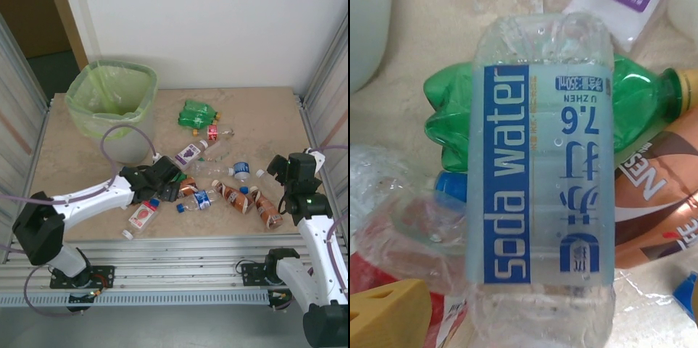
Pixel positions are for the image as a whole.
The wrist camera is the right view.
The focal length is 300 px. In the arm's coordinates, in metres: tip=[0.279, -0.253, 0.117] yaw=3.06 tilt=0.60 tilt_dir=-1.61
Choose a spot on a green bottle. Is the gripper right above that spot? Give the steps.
Green bottle: at (643, 99)
Where the gripper would land: (559, 286)
Gap right in the image ~ 0.047 m
Gap up in the image ~ 0.092 m
Image right, in the arm's axes = (cos(yaw), sin(yaw)) = (cos(3.06), sin(3.06)) = (-0.997, 0.082)
Image up, in the arm's axes = (-sin(yaw), cos(yaw)) = (-0.082, -0.997)
Move = gap right * image right + gap up * image up = 0.047 * (-0.997, 0.082) + 0.092 * (-0.082, -0.997) = (-0.054, -0.088) m
New position = tip + move = (0.279, -0.253) + (-0.054, -0.088) = (0.225, -0.341) m
Length of the move = sqrt((-0.054)**2 + (-0.088)**2) = 0.103 m
Lined up (within 0.02 m)? 0.103 >= 0.02, so no
